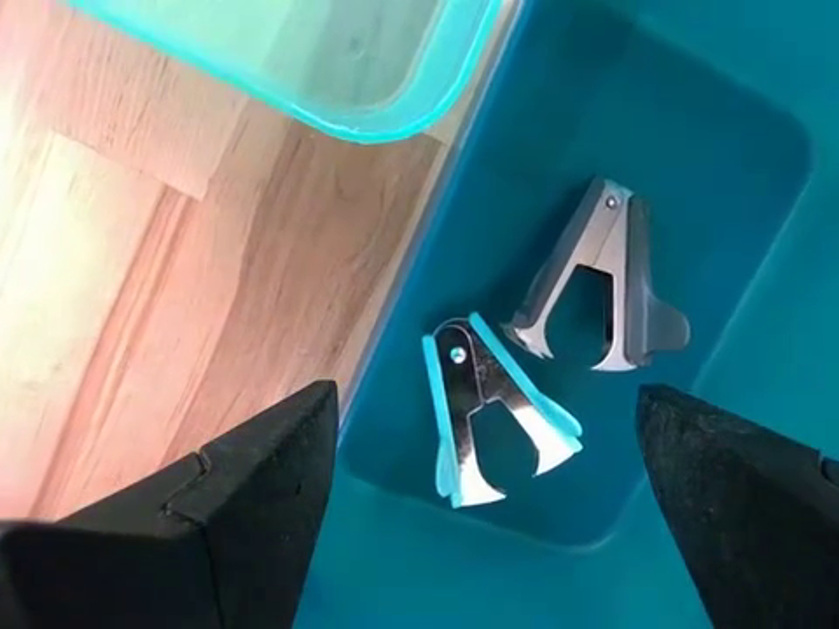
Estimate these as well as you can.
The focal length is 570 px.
Query: The silver stapler remover at (602,243) doesn't move. Which way, right or left, does the teal bin at (785,114) need to travel in the image to reach it?
Result: left
Query: To reach the teal bin at (785,114) in this image, which way should the silver stapler remover at (602,243) go vertically?
Result: up
Query: Along the gripper's pointing axis, does a displacement of 20 cm leave the fingertips short of the plane level with the silver stapler remover at (602,243)? Write 1 for yes and 0 for no.
Result: 0
